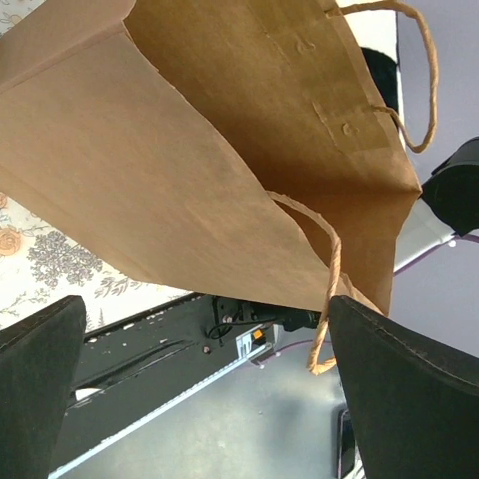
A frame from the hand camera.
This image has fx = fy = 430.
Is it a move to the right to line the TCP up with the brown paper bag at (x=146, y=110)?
no
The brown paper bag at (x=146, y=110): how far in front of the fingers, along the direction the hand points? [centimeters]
Along where the gripper points, the separation between its tips and the brown paper bag at (x=146, y=110) is 8.0 centimeters.
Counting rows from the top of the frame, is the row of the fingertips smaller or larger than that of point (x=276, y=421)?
The row number is smaller for the fingertips.
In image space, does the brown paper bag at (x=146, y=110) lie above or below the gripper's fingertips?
In the frame, the brown paper bag at (x=146, y=110) is above the gripper's fingertips.
